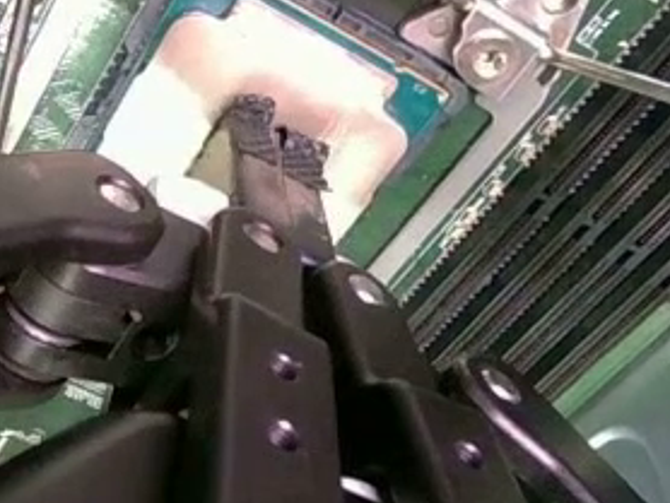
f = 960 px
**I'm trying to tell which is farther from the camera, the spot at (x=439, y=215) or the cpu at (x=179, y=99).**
The spot at (x=439, y=215)

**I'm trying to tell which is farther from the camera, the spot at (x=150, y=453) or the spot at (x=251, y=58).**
The spot at (x=251, y=58)

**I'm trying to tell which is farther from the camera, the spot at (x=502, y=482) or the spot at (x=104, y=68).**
The spot at (x=104, y=68)

